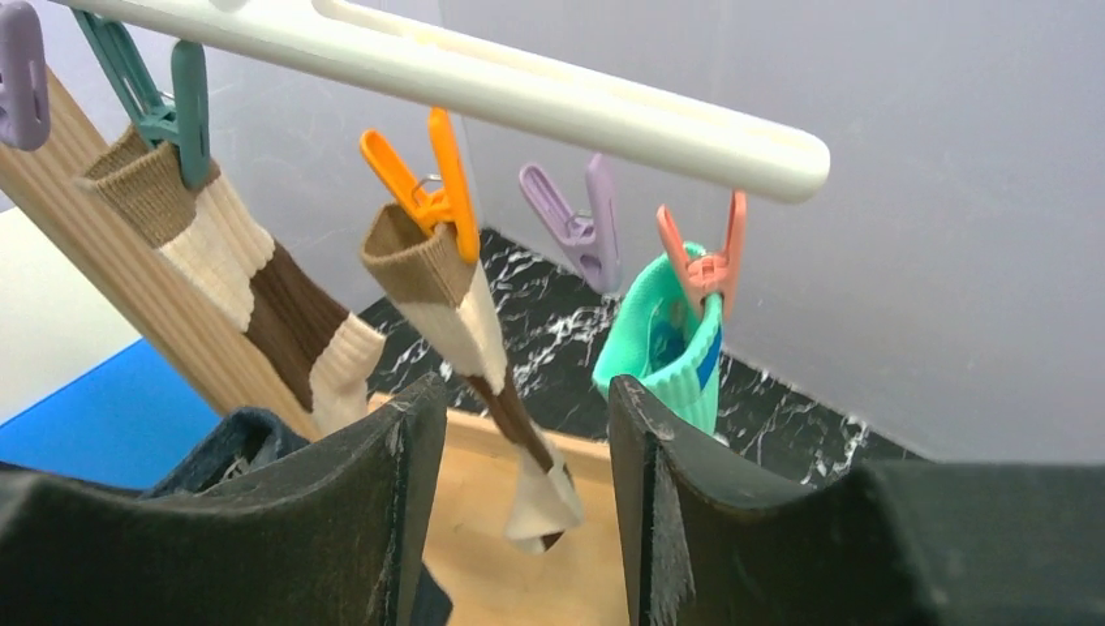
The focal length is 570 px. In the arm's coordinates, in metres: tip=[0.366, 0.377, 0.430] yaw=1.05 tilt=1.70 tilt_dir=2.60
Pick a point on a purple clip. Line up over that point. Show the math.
Purple clip: pixel (585, 234)
Where the gripper would land: below the picture
Gap right in the picture ≈ 0.021 m
Gap up in the picture ≈ 0.080 m
Picture right, in the arm's axes = (cos(yaw), sin(yaw)) = (cos(1.05), sin(1.05)) = (0.498, 0.867)
Picture up, in the arm's axes = (-sin(yaw), cos(yaw)) = (-0.867, 0.498)
Move = gap right × picture right + gap up × picture up = 0.021 × (0.498, 0.867) + 0.080 × (-0.867, 0.498) = (-0.059, 0.058) m
Target = tip + move = (0.366, 0.377) + (-0.059, 0.058) = (0.307, 0.435) m
Length of the move = √((-0.059)² + 0.058²) = 0.083 m
Lined up already (within 0.02 m)? 0.083 ≥ 0.02, so no
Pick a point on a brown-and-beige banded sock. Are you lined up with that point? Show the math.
Brown-and-beige banded sock: pixel (319, 346)
Where the gripper would land: below the picture
Gap right in the picture ≈ -0.124 m
Gap up in the picture ≈ 0.113 m
Picture right, in the arm's axes = (cos(yaw), sin(yaw)) = (cos(1.05), sin(1.05)) = (0.498, 0.867)
Picture up, in the arm's axes = (-sin(yaw), cos(yaw)) = (-0.867, 0.498)
Move = gap right × picture right + gap up × picture up = -0.124 × (0.498, 0.867) + 0.113 × (-0.867, 0.498) = (-0.160, -0.051) m
Target = tip + move = (0.366, 0.377) + (-0.160, -0.051) = (0.206, 0.326) m
Length of the move = √((-0.160)² + (-0.051)²) = 0.168 m
Lined up (within 0.02 m)? 0.168 ≥ 0.02, so no
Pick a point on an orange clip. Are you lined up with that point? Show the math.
Orange clip: pixel (435, 208)
Where the gripper would land: below the picture
Gap right in the picture ≈ -0.032 m
Gap up in the picture ≈ 0.076 m
Picture right, in the arm's axes = (cos(yaw), sin(yaw)) = (cos(1.05), sin(1.05)) = (0.498, 0.867)
Picture up, in the arm's axes = (-sin(yaw), cos(yaw)) = (-0.867, 0.498)
Move = gap right × picture right + gap up × picture up = -0.032 × (0.498, 0.867) + 0.076 × (-0.867, 0.498) = (-0.082, 0.010) m
Target = tip + move = (0.366, 0.377) + (-0.082, 0.010) = (0.284, 0.387) m
Length of the move = √((-0.082)² + 0.010²) = 0.083 m
Lined up (within 0.02 m)? 0.083 ≥ 0.02, so no
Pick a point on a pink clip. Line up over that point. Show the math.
Pink clip: pixel (708, 274)
Where the gripper would land: below the picture
Gap right in the picture ≈ 0.065 m
Gap up in the picture ≈ 0.070 m
Picture right, in the arm's axes = (cos(yaw), sin(yaw)) = (cos(1.05), sin(1.05)) = (0.498, 0.867)
Picture up, in the arm's axes = (-sin(yaw), cos(yaw)) = (-0.867, 0.498)
Move = gap right × picture right + gap up × picture up = 0.065 × (0.498, 0.867) + 0.070 × (-0.867, 0.498) = (-0.028, 0.091) m
Target = tip + move = (0.366, 0.377) + (-0.028, 0.091) = (0.338, 0.468) m
Length of the move = √((-0.028)² + 0.091²) = 0.095 m
Lined up already (within 0.02 m)? 0.095 ≥ 0.02, so no
